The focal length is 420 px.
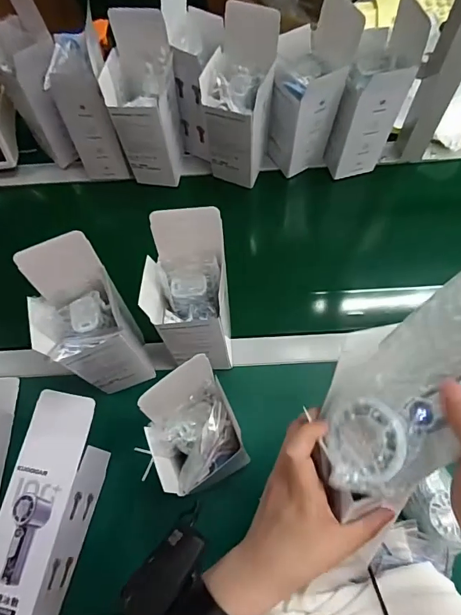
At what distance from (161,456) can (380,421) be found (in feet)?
0.64

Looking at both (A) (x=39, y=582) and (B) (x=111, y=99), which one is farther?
(B) (x=111, y=99)

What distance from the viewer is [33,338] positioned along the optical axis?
415mm

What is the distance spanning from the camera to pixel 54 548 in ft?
1.45

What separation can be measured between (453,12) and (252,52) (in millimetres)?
249

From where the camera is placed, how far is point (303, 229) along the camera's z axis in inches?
32.96

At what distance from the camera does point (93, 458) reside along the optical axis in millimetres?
497

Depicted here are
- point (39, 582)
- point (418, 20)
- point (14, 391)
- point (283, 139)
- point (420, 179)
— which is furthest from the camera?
point (420, 179)

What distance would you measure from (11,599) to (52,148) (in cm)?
64.4

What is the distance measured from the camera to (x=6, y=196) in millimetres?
821

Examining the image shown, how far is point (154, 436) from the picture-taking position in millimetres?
369

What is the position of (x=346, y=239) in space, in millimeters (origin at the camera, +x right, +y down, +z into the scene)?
(240, -139, 878)

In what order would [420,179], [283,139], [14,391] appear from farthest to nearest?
[420,179] → [283,139] → [14,391]

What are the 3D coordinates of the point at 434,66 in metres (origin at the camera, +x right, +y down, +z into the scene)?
(0.280, -0.329, 0.601)

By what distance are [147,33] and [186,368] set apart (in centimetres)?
45.7

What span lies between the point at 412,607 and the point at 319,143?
62.4cm

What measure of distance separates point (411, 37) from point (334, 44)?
0.295 ft

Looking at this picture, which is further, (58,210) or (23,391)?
(58,210)

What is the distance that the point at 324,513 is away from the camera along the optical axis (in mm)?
286

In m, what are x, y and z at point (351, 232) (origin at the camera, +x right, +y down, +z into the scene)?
(0.248, -0.151, 0.873)

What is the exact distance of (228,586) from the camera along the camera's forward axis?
0.30 meters

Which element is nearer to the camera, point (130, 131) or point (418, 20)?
point (418, 20)

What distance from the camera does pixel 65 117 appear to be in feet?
2.04
